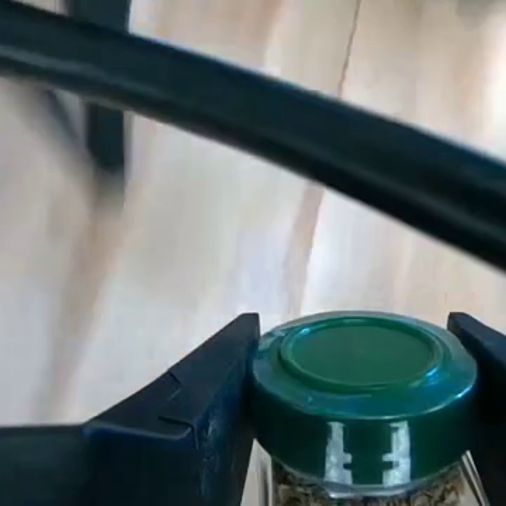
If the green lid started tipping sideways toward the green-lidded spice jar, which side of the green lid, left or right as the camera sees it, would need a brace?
right
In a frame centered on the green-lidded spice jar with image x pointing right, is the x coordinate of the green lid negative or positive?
negative
